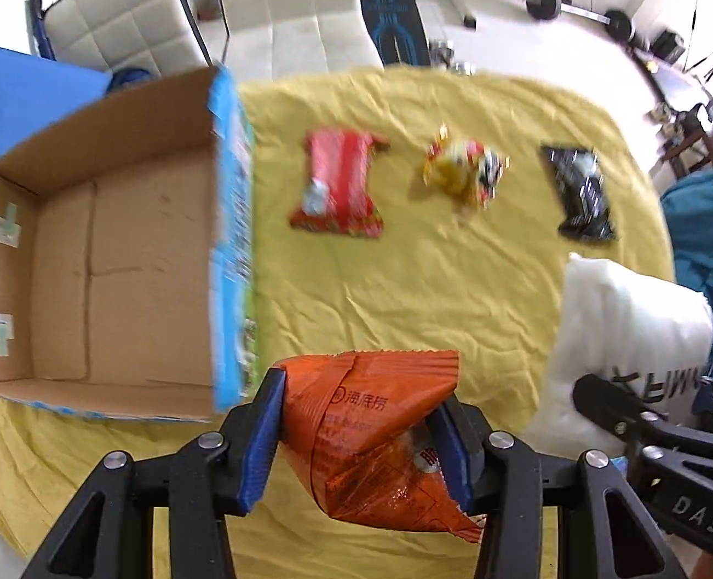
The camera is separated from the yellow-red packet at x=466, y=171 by 10.9 inches.
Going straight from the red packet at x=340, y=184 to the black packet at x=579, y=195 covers 9.9 inches.
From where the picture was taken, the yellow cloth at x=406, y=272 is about 11.7 inches away.
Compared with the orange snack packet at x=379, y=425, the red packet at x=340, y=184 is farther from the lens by 7.5 inches.
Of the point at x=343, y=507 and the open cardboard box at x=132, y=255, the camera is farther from the open cardboard box at x=132, y=255.
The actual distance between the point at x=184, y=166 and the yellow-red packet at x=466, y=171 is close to 10.7 inches.
